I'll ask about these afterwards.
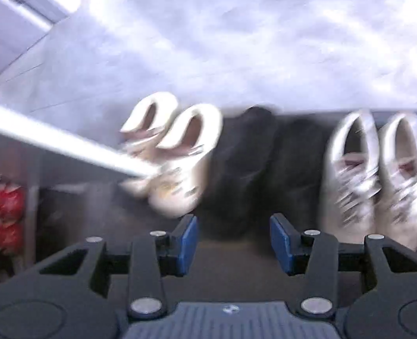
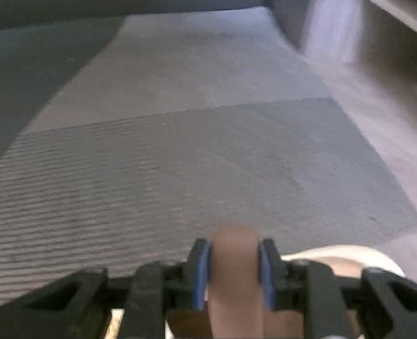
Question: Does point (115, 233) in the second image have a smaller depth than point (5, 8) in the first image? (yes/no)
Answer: yes

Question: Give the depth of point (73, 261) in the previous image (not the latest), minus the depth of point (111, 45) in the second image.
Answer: -61.1 centimetres

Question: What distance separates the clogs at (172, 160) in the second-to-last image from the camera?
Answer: 64.4 centimetres

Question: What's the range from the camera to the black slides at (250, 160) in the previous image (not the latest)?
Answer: 61.7 centimetres

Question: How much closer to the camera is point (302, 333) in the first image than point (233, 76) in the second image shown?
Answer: 57.9 centimetres

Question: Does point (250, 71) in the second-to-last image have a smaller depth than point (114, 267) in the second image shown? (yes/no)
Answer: no

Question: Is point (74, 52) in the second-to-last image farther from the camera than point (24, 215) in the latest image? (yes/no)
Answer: yes

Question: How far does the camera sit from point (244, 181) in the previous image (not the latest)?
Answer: 61.0 centimetres

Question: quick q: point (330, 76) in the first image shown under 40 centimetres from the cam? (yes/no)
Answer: no

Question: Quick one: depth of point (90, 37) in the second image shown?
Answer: 71.7 centimetres

